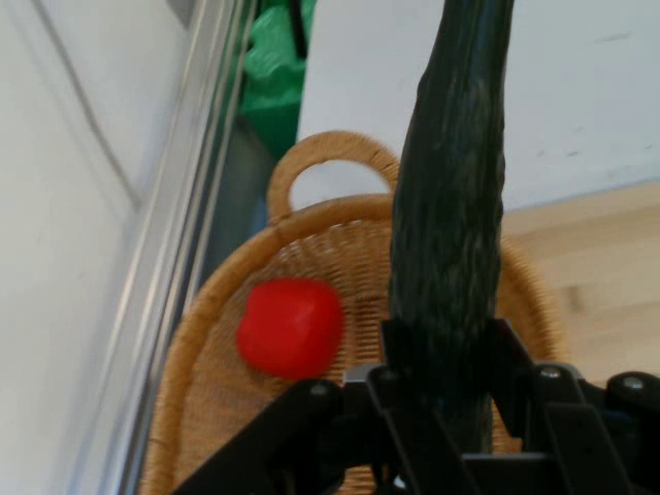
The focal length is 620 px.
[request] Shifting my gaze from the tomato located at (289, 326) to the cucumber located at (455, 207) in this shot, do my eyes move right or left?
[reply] right
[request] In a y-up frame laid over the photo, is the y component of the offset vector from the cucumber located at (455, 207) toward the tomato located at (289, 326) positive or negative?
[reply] negative
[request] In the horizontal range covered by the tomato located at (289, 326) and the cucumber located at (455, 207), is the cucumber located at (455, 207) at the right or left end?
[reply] right
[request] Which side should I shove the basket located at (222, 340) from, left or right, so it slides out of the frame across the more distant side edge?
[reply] left
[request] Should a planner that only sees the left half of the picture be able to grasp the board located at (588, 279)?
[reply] no
